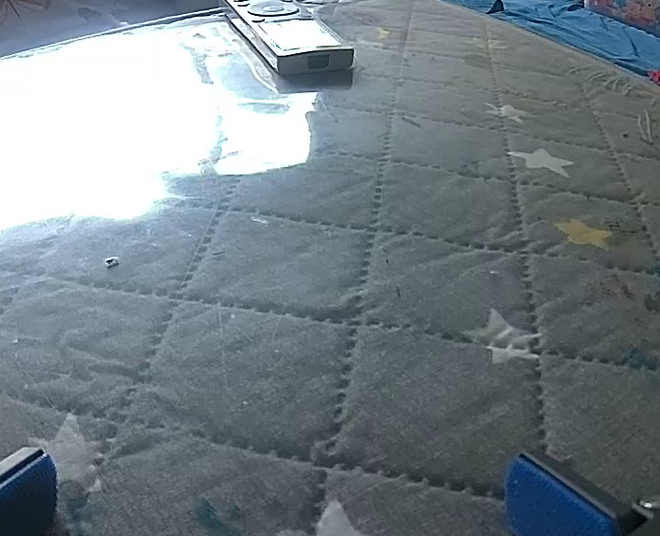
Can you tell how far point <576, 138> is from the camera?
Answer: about 0.332 meters
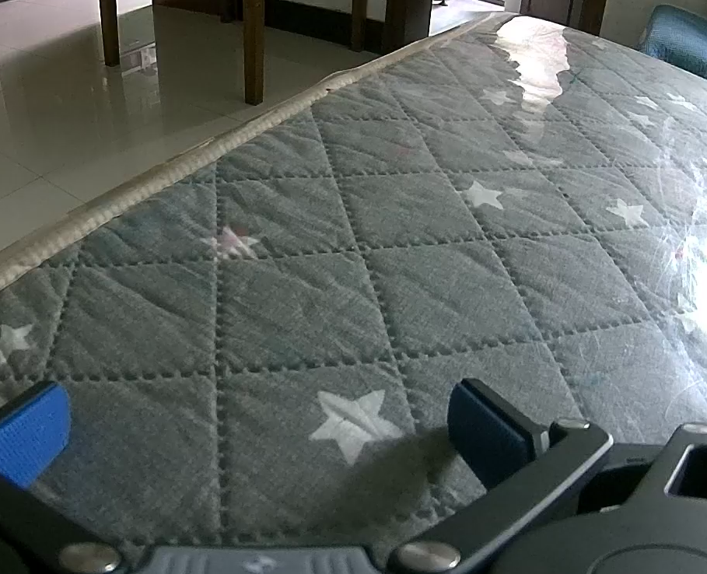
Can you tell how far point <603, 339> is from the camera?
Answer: about 0.193 meters
